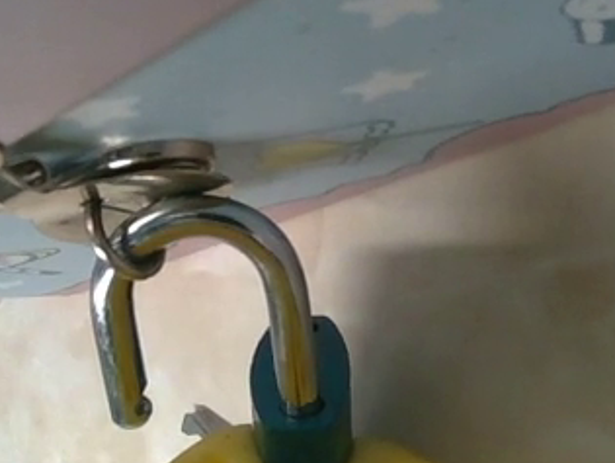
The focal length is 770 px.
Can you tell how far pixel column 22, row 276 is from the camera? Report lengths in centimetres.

It's roughly 11.9cm from the lens.

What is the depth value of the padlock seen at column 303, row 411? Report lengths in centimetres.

It's 8.3cm away.

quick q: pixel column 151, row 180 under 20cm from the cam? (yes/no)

Yes

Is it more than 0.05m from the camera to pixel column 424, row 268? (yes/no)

Yes

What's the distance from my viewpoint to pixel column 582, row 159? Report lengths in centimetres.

Somewhere near 8.8cm.

